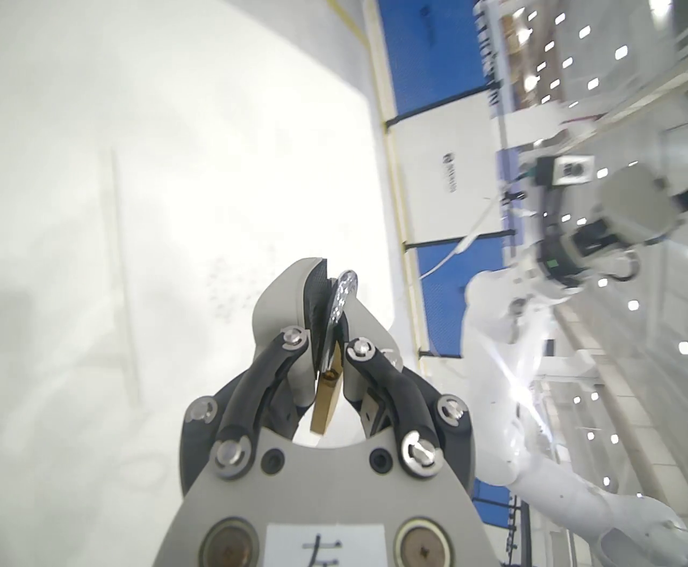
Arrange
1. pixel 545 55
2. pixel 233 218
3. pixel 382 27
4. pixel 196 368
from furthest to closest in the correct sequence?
pixel 545 55
pixel 382 27
pixel 233 218
pixel 196 368

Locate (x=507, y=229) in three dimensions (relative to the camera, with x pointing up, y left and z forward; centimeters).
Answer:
(59.2, -186.3, 270.5)

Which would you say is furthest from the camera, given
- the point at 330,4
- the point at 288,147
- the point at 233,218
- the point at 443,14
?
the point at 443,14

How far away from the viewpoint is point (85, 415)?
16.0cm

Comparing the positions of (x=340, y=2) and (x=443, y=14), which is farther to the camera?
(x=443, y=14)

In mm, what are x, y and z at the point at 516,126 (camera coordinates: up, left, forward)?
(2595, -3011, 4041)

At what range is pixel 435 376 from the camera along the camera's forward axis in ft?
12.858

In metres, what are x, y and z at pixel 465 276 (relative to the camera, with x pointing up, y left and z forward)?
(0.088, -1.605, 3.116)

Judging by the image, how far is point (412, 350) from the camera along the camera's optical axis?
145.29 inches

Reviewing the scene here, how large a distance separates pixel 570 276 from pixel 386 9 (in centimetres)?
375.8

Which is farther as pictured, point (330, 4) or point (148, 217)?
point (330, 4)

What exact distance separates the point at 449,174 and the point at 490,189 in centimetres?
45.5

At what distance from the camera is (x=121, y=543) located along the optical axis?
0.559 ft

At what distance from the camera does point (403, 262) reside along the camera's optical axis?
11.042ft

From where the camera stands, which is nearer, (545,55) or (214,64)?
(214,64)

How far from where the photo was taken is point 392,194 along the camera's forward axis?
3.065 m

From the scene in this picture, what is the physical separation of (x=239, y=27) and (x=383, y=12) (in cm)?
359.4

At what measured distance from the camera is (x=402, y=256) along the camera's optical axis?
10.931 ft

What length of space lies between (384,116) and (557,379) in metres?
5.636

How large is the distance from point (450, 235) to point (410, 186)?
0.768 m

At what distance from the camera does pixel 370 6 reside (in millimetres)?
2630

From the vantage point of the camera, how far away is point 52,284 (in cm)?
14.8

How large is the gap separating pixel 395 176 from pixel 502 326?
3135 mm
